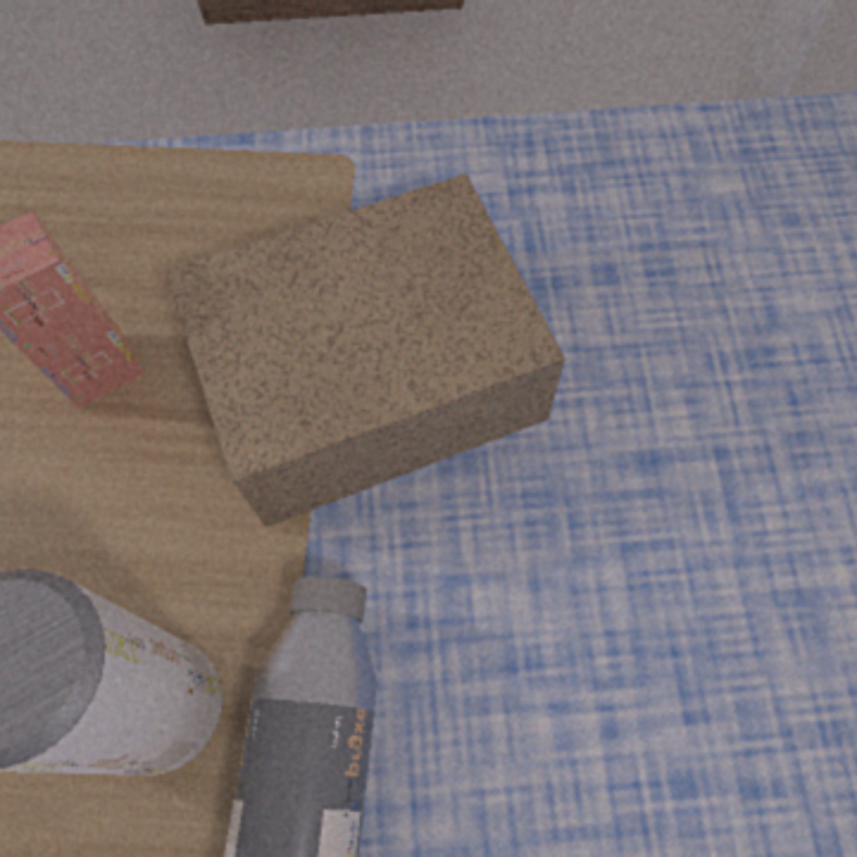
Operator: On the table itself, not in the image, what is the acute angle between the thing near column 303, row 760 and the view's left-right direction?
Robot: 85°.
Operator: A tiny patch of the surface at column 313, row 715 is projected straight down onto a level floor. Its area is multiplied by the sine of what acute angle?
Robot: 80°.
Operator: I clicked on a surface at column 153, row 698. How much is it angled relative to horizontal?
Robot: 90°.
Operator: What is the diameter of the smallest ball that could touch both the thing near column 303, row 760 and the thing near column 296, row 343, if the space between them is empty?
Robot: 3.6 cm.
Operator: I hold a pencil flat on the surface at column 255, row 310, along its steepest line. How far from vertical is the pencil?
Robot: 90°.
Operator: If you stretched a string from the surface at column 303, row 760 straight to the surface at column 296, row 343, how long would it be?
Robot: 16.1 cm.
